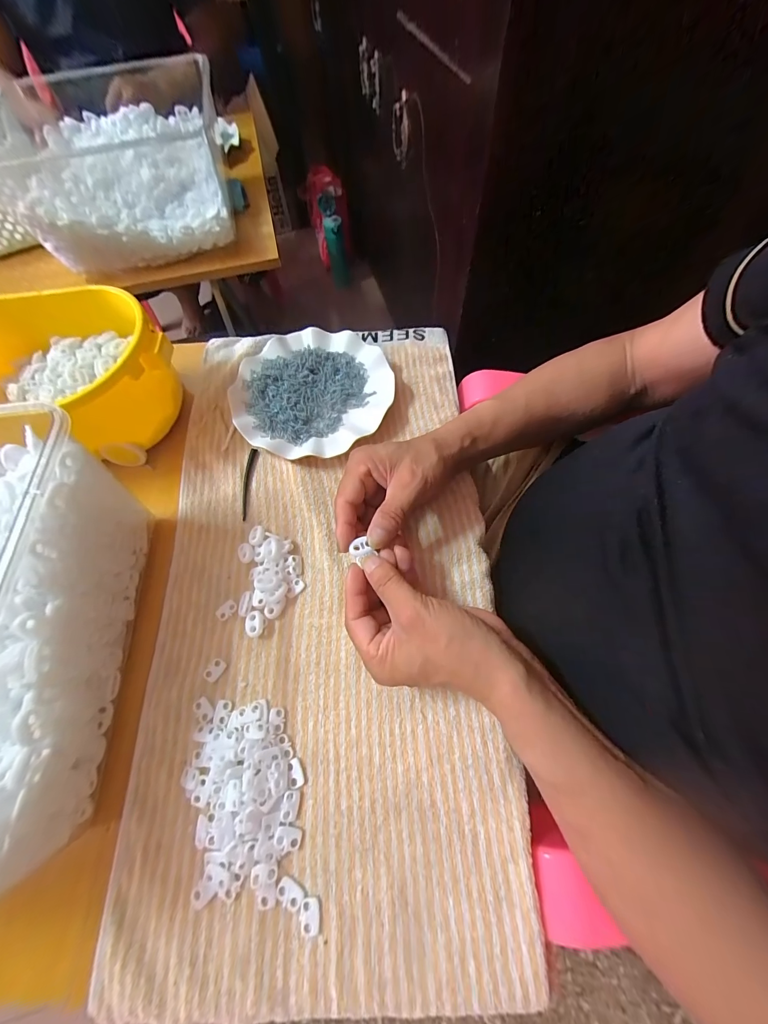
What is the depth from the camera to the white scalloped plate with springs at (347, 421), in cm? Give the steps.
Edges: (227, 394), (394, 394)
Physical size parallel to the image plane ~ 19.6 cm
Size in the image = 394 - 227 = 167 px
Focal length ~ 340 px
Distance = focal length * physical size / size in the image = 340 * 19.6 / 167 = 39.9 cm
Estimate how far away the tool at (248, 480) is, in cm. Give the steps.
Edges: (254, 448), (241, 520)
Physical size parallel to the image plane ~ 7.8 cm
Size in the image = sqrt((254 - 241)**2 + (520 - 448)**2) = 73 px
Distance = focal length * physical size / size in the image = 340 * 7.8 / 73 = 36.3 cm
